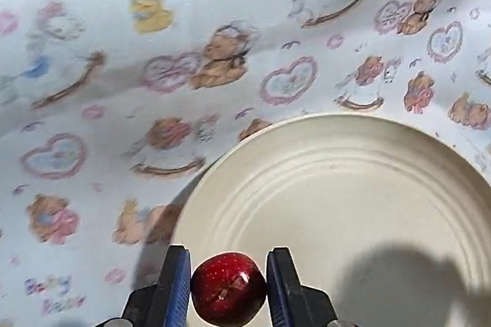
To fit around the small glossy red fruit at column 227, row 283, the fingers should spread 25 mm.
